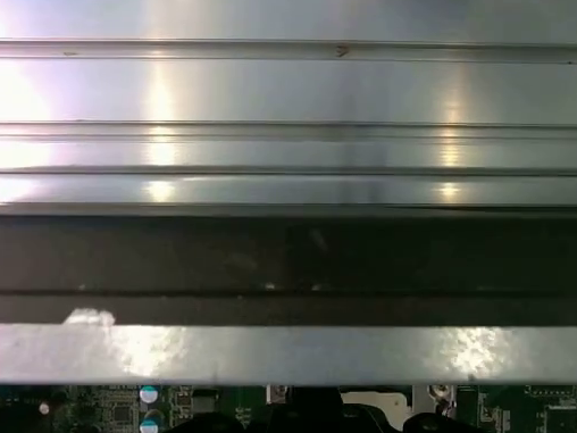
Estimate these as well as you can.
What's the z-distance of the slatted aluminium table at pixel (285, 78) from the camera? 22.1 centimeters
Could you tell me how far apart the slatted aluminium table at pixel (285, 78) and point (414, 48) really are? 6.5 centimeters
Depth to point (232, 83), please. 21.9 centimeters
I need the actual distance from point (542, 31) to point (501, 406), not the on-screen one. 17.9 centimeters
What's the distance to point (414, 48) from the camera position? 22.0 centimeters
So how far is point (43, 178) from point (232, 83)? 10.6 centimeters
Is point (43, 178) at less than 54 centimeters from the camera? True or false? True
